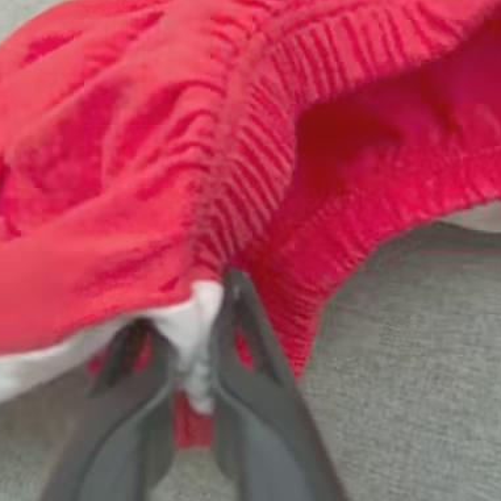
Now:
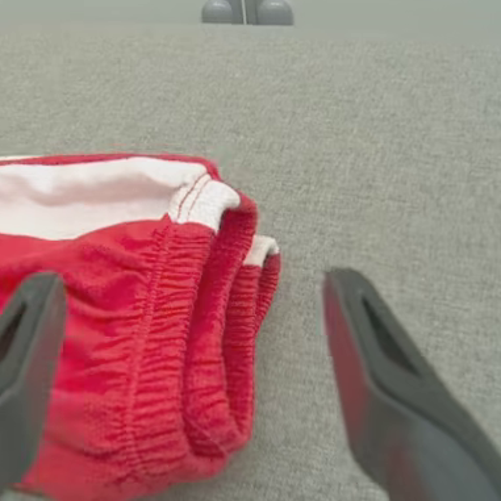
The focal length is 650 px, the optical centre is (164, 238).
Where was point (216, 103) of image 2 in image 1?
out of view
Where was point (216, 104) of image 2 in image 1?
out of view
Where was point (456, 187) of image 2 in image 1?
out of view
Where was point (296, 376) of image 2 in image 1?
out of view
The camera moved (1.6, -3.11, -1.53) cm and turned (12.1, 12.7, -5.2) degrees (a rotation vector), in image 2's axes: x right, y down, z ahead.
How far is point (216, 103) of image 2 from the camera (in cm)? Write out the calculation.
In image 1: out of view, so can't triangulate
Estimated depth: about 35.4 cm
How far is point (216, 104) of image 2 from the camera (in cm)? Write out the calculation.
In image 1: out of view, so can't triangulate
Estimated depth: about 35.2 cm
